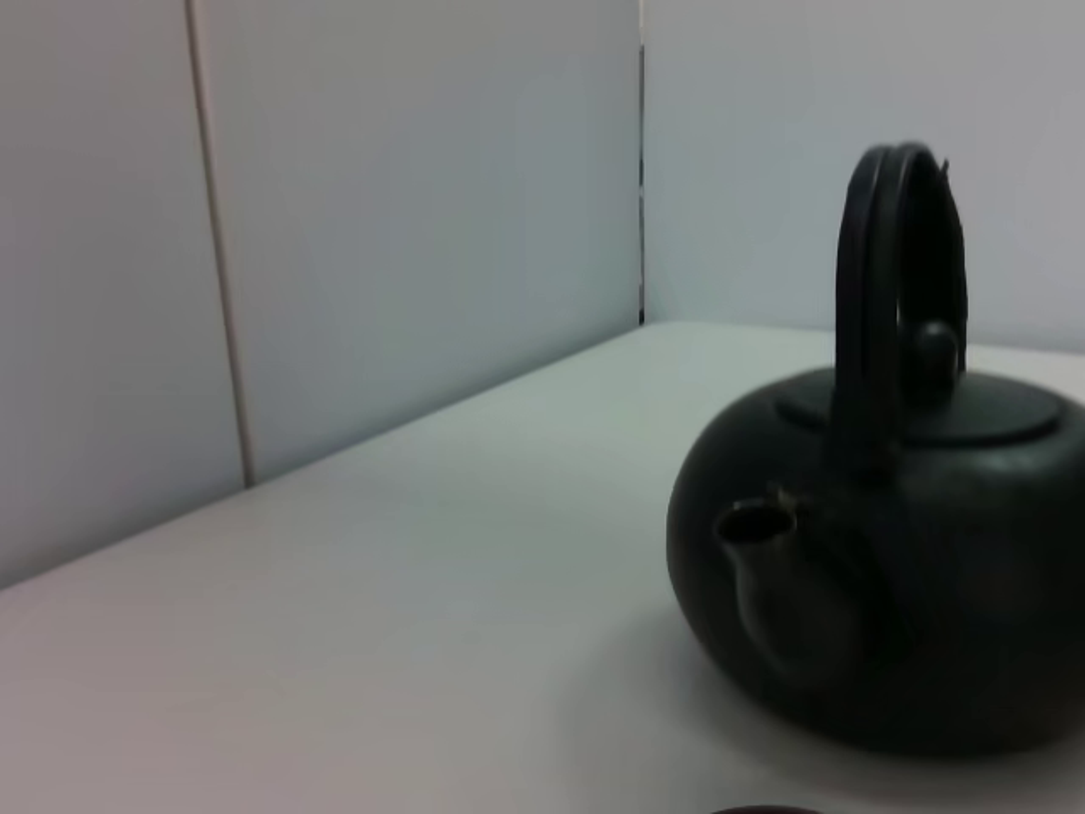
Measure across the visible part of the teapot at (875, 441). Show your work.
True size ≈ 15.3 cm
Edges: (875, 148), (875, 748)
Size in the image = 748 - 148 = 600 px
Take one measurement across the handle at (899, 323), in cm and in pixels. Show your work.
True size ≈ 8.5 cm
Edges: (890, 474), (911, 144)
Size in the image = √((911 - 890)² + (474 - 144)²) = 331 px
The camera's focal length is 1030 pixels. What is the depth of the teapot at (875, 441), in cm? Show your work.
Distance from the camera = focal length · true size / size in the image = 1030 · 15.3 / 600 = 26.3 cm
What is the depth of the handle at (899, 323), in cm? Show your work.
Distance from the camera = focal length · true size / size in the image = 1030 · 8.5 / 331 = 26.5 cm
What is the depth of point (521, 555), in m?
0.405
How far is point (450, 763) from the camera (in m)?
0.281
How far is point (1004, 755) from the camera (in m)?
0.271
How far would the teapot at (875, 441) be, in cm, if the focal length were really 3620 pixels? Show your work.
Distance from the camera = focal length · true size / size in the image = 3620 · 15.3 / 600 = 92.3 cm
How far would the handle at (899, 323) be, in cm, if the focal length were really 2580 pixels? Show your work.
Distance from the camera = focal length · true size / size in the image = 2580 · 8.5 / 331 = 66.3 cm
